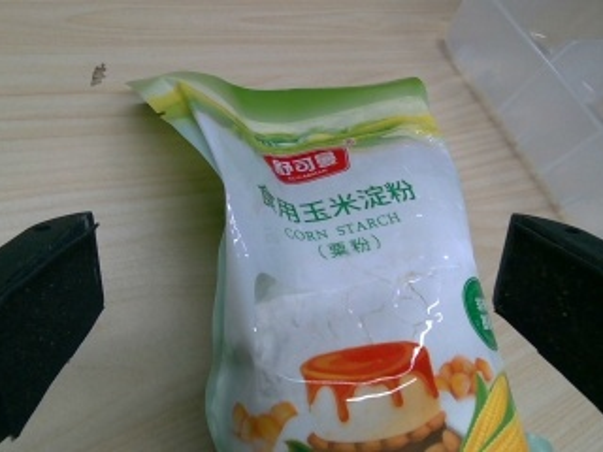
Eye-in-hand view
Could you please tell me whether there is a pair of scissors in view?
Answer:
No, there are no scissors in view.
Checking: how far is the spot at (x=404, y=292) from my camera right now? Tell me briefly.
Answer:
13.9 centimetres.
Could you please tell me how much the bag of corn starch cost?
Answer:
Sorry, the photo can't show that.
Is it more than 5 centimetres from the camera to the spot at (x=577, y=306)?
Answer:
Yes
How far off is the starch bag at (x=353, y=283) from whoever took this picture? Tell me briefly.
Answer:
The depth is 13.9 centimetres.
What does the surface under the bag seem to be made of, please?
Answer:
Light wood or wood-look laminate.
